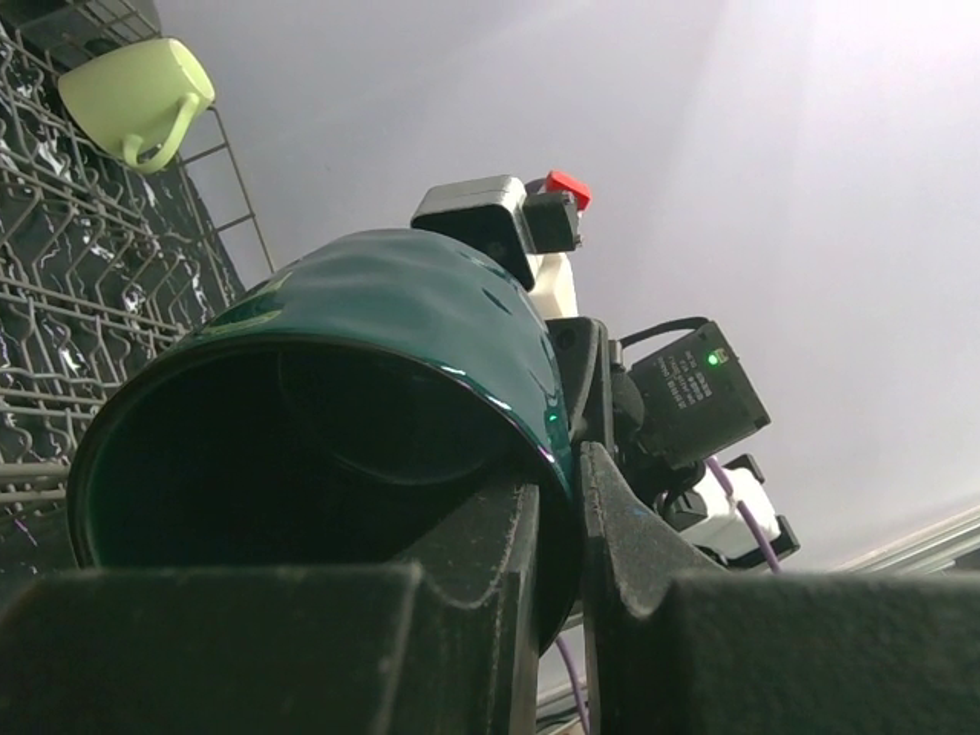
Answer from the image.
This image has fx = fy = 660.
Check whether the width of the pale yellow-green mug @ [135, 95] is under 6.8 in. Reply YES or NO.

YES.

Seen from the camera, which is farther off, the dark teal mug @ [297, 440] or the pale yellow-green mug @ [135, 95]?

pale yellow-green mug

